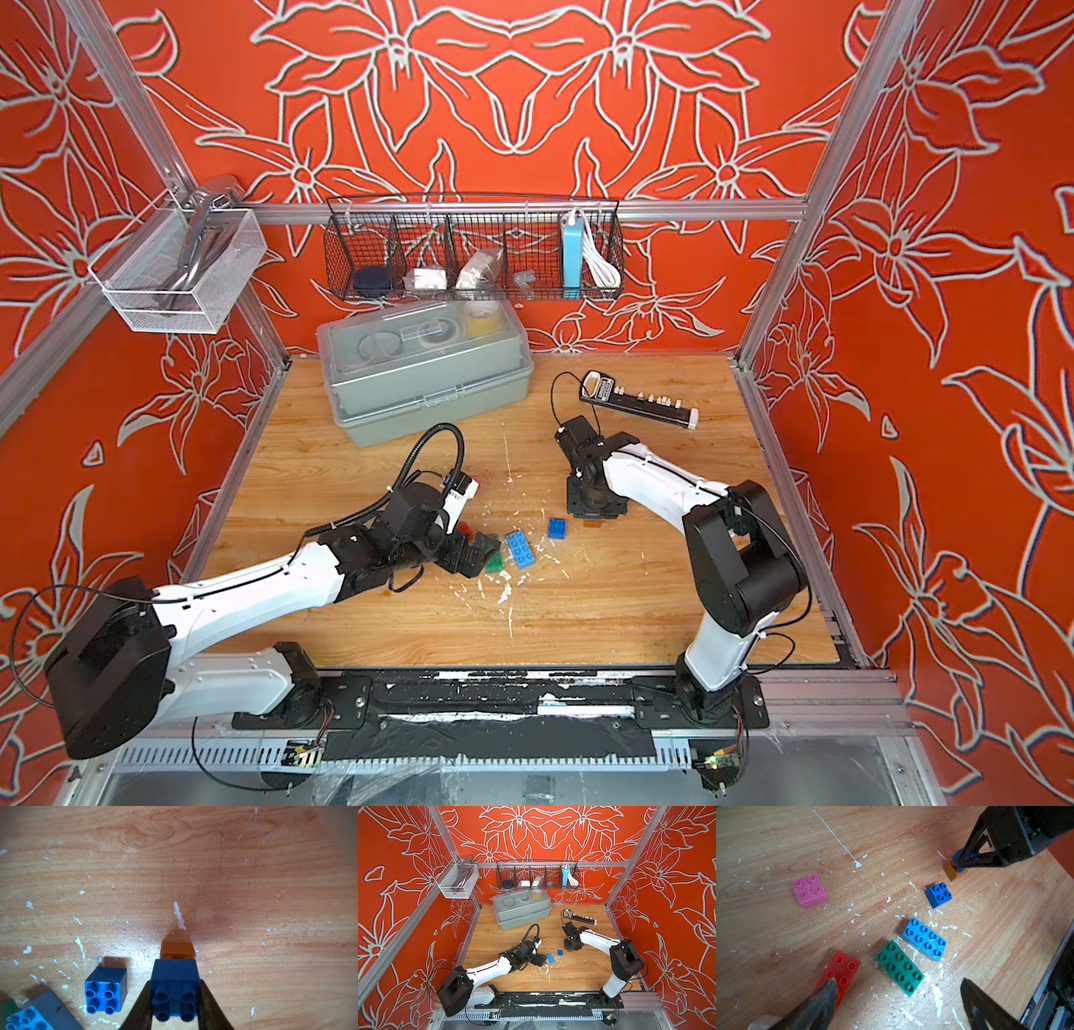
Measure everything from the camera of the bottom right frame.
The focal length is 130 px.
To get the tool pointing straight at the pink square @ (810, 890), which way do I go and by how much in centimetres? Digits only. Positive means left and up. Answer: 11.2, 4.1
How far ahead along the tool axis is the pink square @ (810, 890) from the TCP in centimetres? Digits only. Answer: 9.5
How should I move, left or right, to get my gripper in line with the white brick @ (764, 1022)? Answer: left
